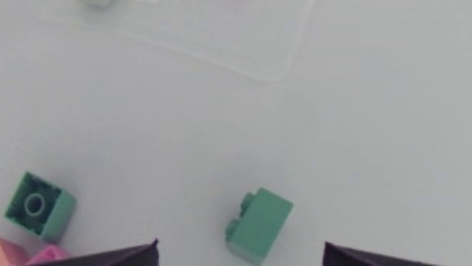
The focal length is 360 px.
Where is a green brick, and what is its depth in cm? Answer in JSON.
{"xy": [250, 232], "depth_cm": 16.7}
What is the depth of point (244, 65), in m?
0.24
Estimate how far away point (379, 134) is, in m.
0.23
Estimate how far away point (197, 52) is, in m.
0.25
